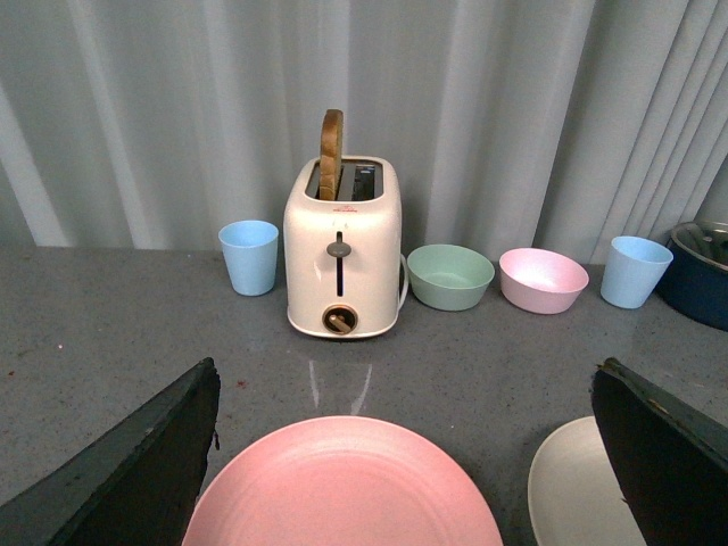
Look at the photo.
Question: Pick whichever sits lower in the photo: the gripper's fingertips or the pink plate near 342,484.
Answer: In the photo, the pink plate near 342,484 appears lower than the gripper's fingertips.

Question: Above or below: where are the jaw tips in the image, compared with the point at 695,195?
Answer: In the image, the jaw tips are below the point at 695,195.

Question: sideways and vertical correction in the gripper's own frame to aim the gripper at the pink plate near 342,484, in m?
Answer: It's 0.026 m to the left and 0.276 m down in the gripper's frame.

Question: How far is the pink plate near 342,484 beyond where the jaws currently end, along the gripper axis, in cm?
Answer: Close to 17.1 cm.

